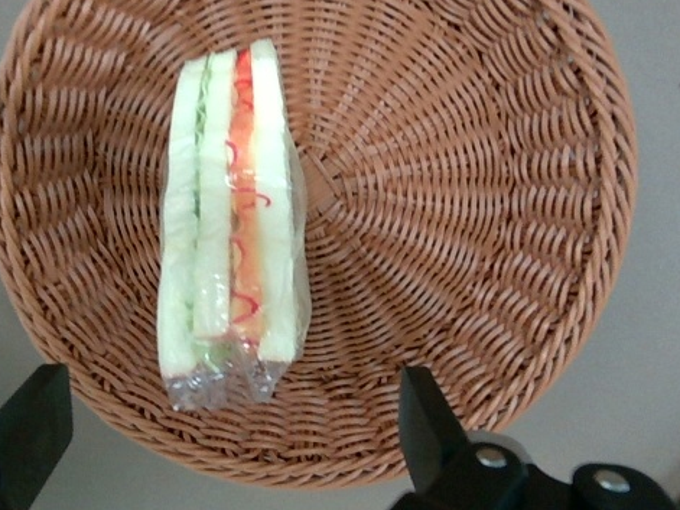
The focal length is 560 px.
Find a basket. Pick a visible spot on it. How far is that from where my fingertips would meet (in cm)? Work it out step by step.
Where the fingertips would meet: pixel (239, 375), depth ~ 16.3 cm
Basket: pixel (465, 158), depth ~ 28.0 cm
Ahead = object depth - fingertip depth = 28.0 - 16.3 = 11.7 cm
Right of the fingertips ~ 10.4 cm
Down from the fingertips ~ -7.1 cm
Distance = sqrt(ahead**2 + right**2 + down**2) = sqrt(11.7**2 + 10.4**2 + (-7.1)**2) = 17.2 cm
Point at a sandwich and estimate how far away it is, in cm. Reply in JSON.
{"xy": [231, 226], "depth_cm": 20.8}
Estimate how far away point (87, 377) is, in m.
0.272
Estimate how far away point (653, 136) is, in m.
0.294
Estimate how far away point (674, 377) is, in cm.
32.0
